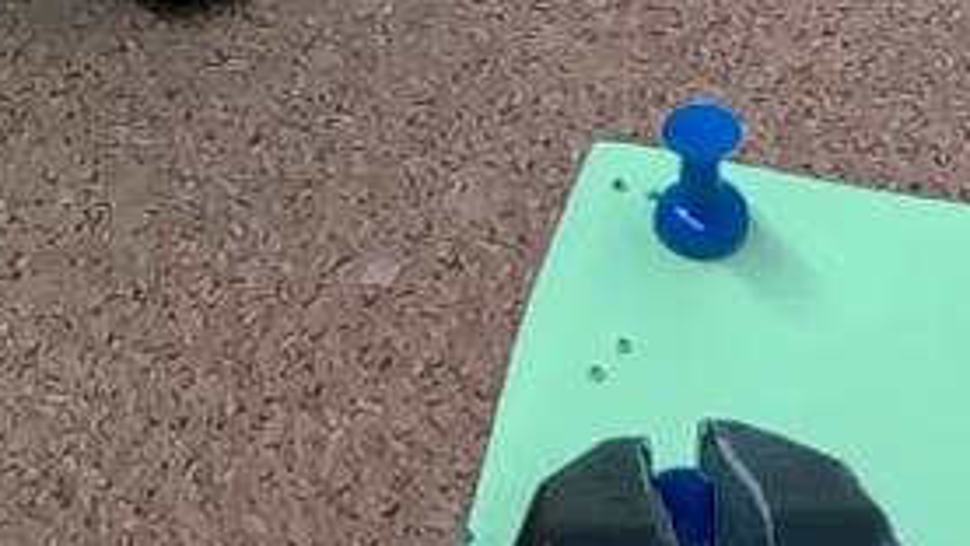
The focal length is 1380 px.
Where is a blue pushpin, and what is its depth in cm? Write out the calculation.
Pixel: (698, 183)
Endpoints: (703, 103), (703, 257)
Size in pixels = 257 - 103 = 154 px
Actual size ≈ 1.4 cm
Depth = focal length · actual size / size in pixels = 1380 · 1.4 / 154 = 12.5 cm
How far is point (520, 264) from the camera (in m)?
0.13
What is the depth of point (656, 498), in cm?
9.0
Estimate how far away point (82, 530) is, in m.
0.11
